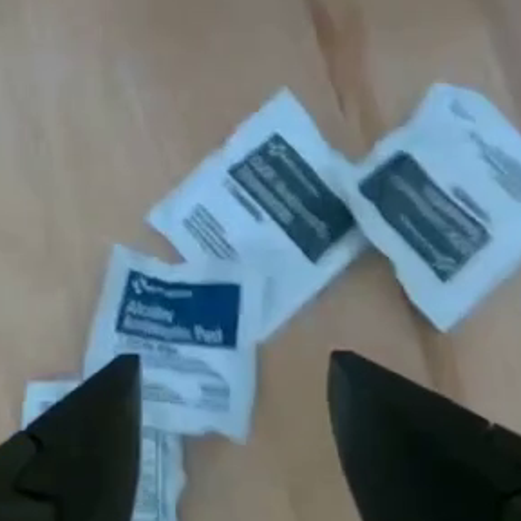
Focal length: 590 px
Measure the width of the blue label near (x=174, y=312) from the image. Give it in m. 0.017 metres or so.
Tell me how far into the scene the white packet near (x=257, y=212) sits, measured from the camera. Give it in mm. 166 millimetres or so.
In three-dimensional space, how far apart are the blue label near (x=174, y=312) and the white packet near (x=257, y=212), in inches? My estimate is 1.4 inches.
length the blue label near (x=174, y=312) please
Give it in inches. 1.3 inches, roughly.
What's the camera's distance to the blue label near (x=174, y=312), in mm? 165 millimetres.
